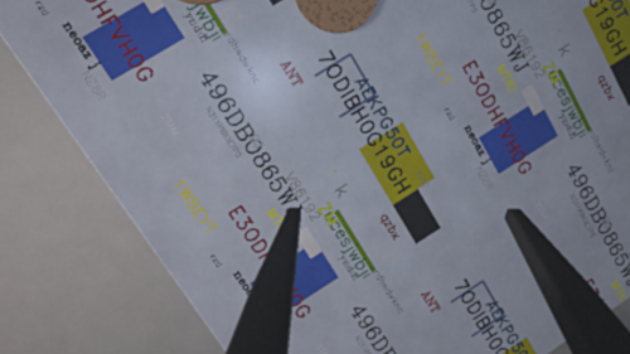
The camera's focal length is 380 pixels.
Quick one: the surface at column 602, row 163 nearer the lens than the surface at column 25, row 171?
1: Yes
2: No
1
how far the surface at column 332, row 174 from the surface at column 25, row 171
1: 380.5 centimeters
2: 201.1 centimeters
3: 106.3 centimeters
3
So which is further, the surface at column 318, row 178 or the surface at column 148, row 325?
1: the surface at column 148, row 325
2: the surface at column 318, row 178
1
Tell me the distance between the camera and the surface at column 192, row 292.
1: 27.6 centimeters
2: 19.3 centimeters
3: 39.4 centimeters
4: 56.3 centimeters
3
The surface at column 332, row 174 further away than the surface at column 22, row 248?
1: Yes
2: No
2
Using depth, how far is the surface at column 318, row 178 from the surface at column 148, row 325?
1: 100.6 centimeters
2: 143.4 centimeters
1
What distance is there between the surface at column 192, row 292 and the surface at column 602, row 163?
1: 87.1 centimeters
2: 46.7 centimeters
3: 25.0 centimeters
2
